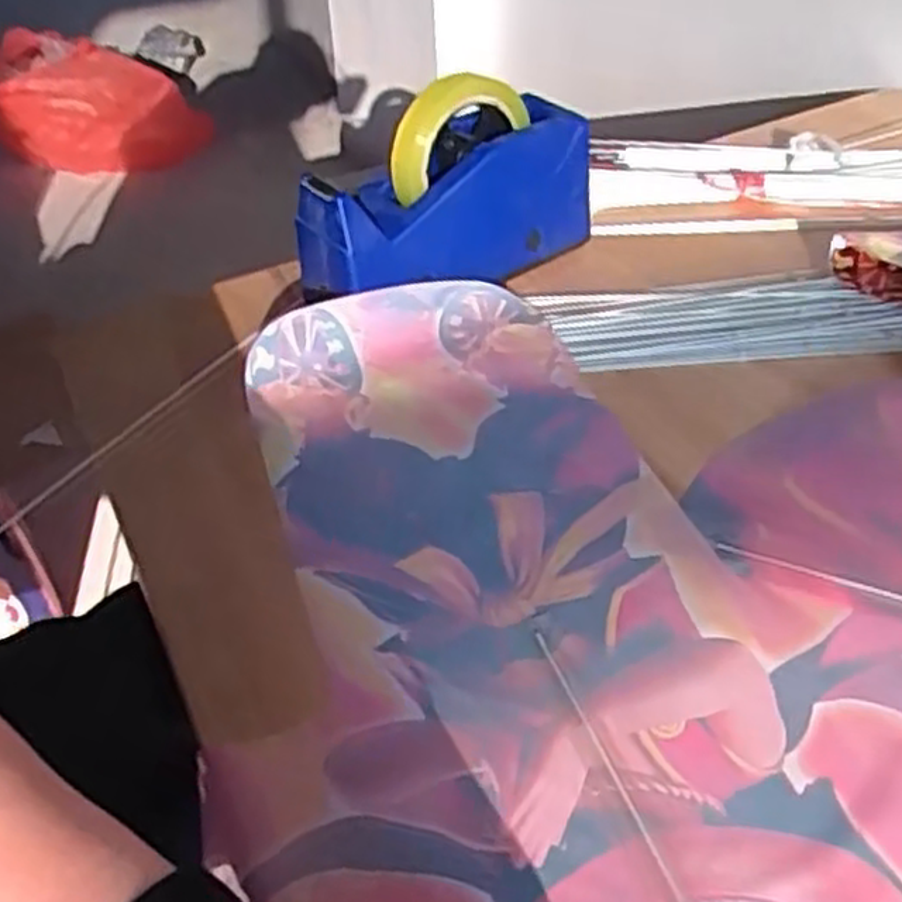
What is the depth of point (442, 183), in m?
0.60
